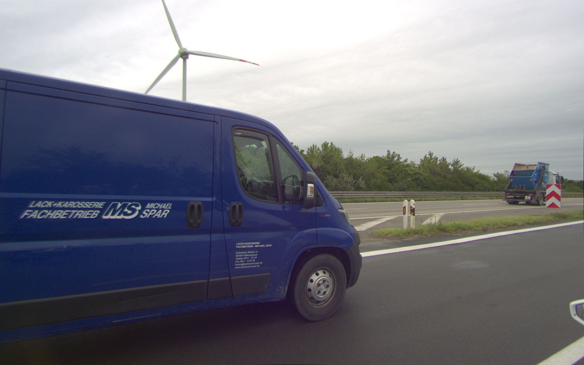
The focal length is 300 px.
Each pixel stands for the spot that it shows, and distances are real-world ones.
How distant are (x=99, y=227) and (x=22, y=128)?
80 centimetres

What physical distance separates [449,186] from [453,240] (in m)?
34.5

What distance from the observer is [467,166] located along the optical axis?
48.5 metres

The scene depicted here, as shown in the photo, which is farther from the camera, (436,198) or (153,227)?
(436,198)

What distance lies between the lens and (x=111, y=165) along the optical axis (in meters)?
2.30

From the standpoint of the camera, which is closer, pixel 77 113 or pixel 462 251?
pixel 77 113

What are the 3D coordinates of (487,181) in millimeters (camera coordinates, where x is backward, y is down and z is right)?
(-45580, -463, 29349)

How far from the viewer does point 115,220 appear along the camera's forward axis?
7.56 feet

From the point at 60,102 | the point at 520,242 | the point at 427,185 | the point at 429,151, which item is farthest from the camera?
the point at 429,151

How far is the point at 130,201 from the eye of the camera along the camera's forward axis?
232cm

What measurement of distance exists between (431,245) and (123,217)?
7.22 m

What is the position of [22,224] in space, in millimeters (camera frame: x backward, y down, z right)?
(-2026, 256, -1838)

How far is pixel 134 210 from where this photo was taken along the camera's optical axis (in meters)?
2.36

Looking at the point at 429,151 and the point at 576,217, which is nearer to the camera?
the point at 576,217

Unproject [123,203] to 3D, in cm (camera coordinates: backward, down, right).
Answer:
(-225, 13, -128)

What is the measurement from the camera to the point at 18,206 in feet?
6.58

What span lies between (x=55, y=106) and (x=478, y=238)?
382 inches

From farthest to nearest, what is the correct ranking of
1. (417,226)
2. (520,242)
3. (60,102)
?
(417,226)
(520,242)
(60,102)

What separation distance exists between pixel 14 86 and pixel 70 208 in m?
0.88

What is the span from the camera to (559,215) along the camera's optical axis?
1501cm

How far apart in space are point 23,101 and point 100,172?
694 millimetres

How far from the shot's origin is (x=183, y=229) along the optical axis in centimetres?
262

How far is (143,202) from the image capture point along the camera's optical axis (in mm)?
2420
